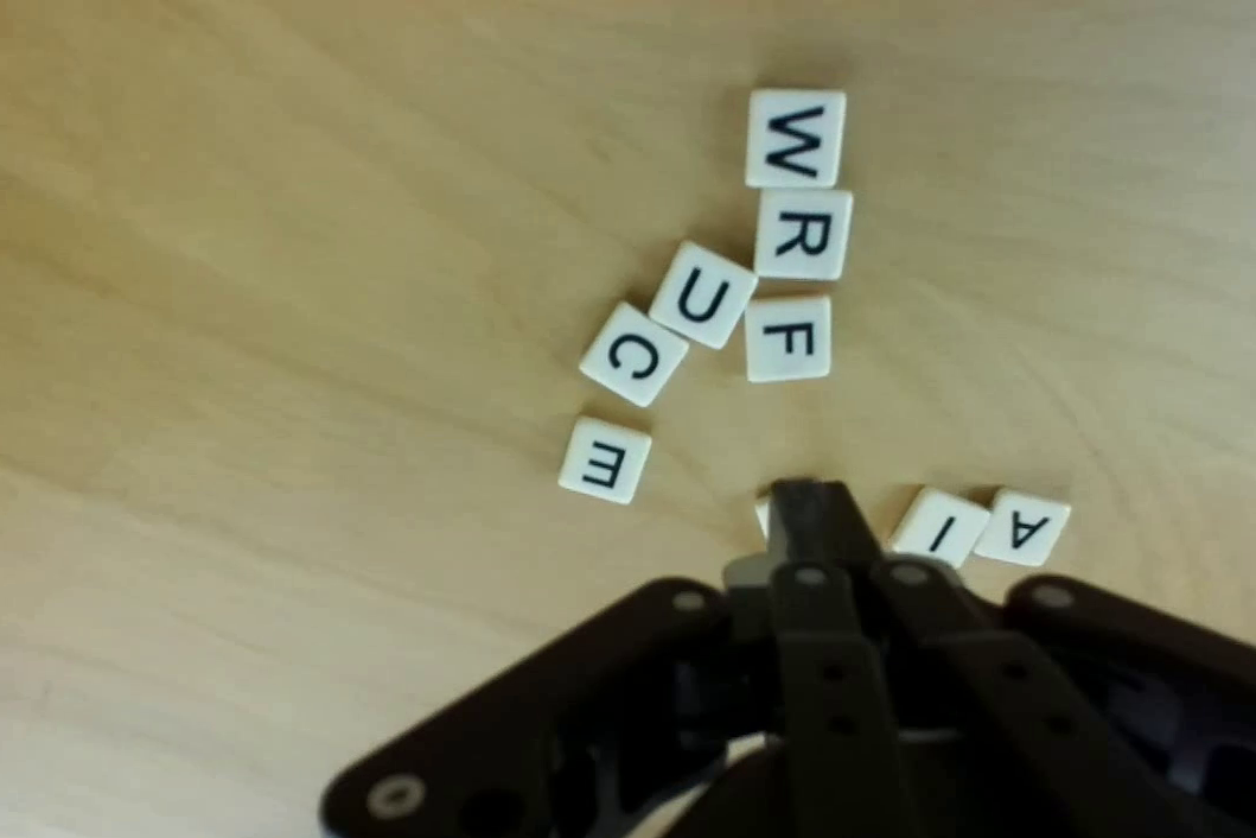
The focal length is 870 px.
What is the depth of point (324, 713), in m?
0.244
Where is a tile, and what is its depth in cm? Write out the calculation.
Position in the image: (707, 289)
Edge pixels: (664, 277), (741, 315)
Size in the image = √((741 - 664)² + (315 - 277)²) = 86 px
Actual size ≈ 1.9 cm
Depth = focal length × actual size / size in the image = 870 × 1.9 / 86 = 19.2 cm
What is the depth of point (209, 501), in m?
0.215
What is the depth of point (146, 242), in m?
0.187
